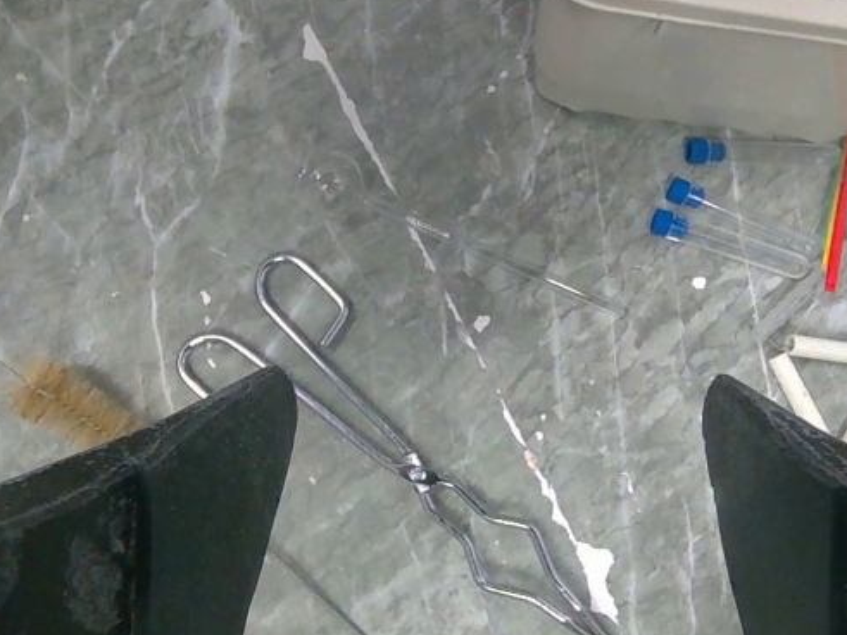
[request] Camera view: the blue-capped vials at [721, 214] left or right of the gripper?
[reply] Right
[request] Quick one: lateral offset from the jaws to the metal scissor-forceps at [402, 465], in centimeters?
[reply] Left by 5.2 cm
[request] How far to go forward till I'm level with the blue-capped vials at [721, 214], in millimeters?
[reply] 197 mm
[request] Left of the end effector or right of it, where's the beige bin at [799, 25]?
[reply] Right
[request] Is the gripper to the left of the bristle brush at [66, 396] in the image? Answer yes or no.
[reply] No
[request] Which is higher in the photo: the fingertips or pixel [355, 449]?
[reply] The fingertips
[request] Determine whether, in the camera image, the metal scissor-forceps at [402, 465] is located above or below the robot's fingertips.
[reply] Below
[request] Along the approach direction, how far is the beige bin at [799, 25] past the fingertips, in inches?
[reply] 5.9 in
